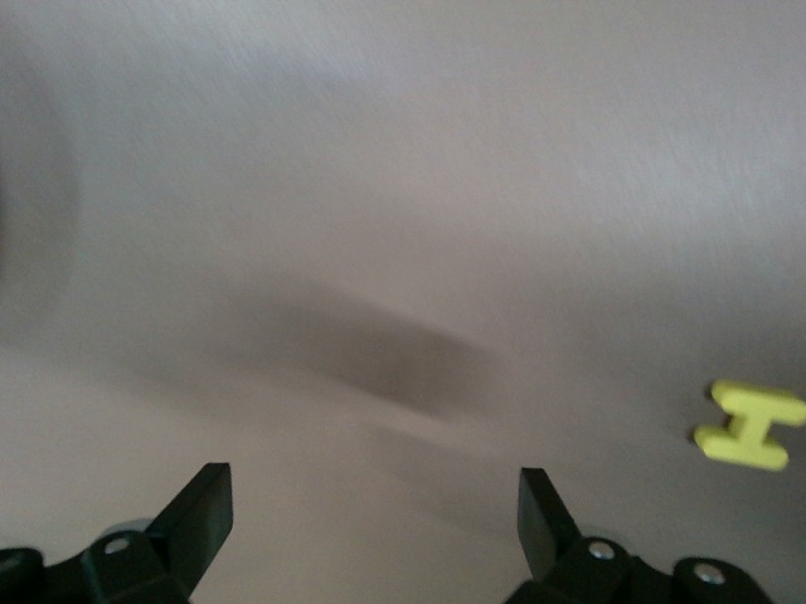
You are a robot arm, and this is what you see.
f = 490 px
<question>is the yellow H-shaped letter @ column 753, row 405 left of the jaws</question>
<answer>No</answer>
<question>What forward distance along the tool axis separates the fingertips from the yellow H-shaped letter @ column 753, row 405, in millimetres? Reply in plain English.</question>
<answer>The approach-axis offset between the TCP and the yellow H-shaped letter @ column 753, row 405 is 23 mm.</answer>
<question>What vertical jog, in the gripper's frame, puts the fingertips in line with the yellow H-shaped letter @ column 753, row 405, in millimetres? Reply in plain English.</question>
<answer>The up/down move of the end effector in its own frame that lines it up with the yellow H-shaped letter @ column 753, row 405 is 23 mm up.</answer>
